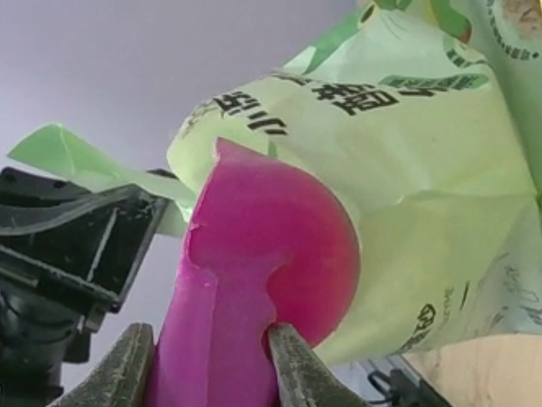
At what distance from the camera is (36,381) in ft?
1.596

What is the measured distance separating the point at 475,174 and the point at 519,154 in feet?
0.073

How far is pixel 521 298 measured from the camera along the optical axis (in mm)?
287

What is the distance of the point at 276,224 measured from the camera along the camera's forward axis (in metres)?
0.181

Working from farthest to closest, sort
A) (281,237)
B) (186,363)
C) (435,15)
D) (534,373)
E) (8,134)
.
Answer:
1. (8,134)
2. (534,373)
3. (435,15)
4. (281,237)
5. (186,363)

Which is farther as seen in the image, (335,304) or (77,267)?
(77,267)

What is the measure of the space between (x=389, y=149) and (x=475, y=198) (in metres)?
0.034

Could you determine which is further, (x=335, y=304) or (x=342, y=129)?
(x=342, y=129)

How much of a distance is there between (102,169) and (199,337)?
0.255m

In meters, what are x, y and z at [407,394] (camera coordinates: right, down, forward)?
(0.131, 0.185, 0.684)

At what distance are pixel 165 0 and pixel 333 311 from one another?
748 millimetres

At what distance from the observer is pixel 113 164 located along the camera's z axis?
0.365 m

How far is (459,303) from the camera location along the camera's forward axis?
0.855ft

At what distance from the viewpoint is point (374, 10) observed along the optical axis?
0.328m

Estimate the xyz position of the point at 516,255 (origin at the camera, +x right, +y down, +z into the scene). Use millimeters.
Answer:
(89, 19, 265)

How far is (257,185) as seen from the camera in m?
0.187

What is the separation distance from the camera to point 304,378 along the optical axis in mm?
106

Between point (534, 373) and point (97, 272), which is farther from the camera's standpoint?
point (534, 373)

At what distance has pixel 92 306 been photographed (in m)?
0.410

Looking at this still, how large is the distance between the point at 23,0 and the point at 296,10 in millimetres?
330

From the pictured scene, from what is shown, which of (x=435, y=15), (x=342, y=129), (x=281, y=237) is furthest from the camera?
(x=435, y=15)

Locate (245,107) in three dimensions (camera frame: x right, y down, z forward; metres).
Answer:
(-0.010, -0.035, 0.262)
